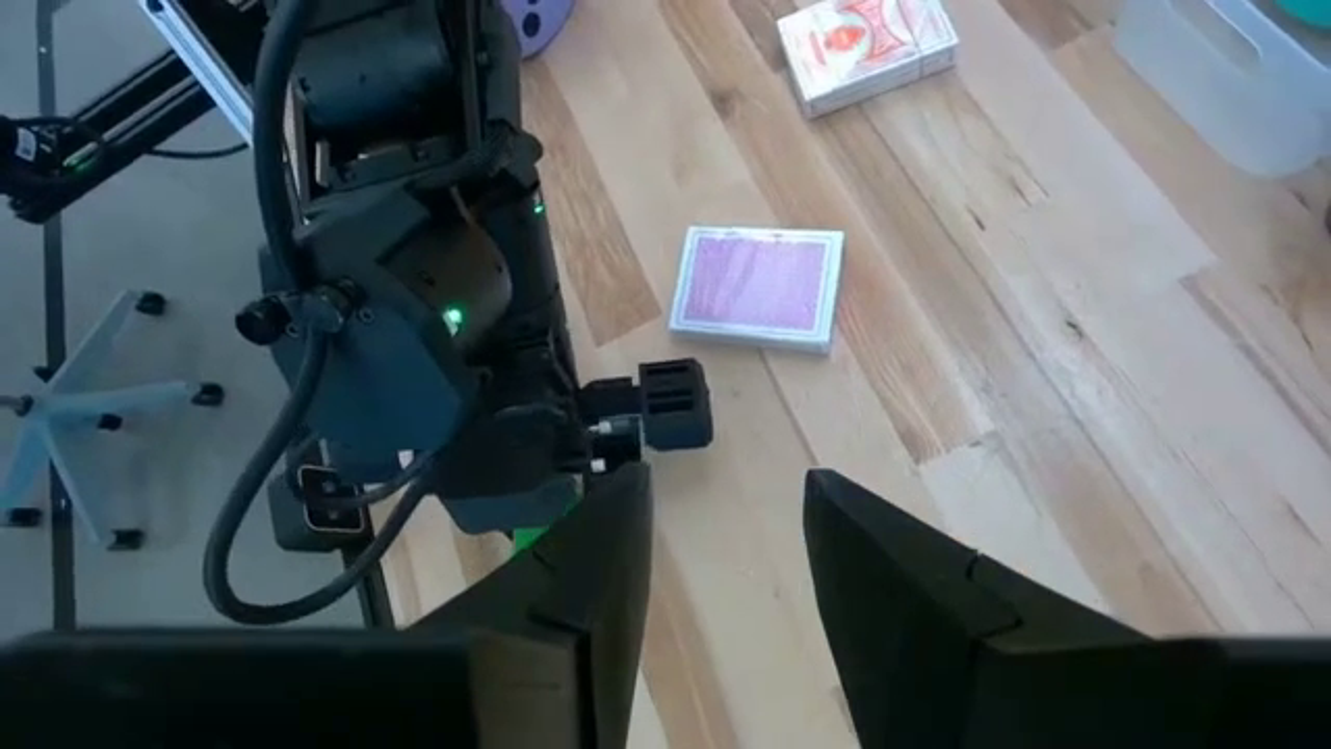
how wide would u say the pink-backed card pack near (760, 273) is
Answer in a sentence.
Measured across, the pink-backed card pack near (760, 273) comes to 0.090 meters.
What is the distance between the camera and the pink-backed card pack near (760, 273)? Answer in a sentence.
Relative to the camera, the pink-backed card pack near (760, 273) sits at a depth of 0.384 meters.
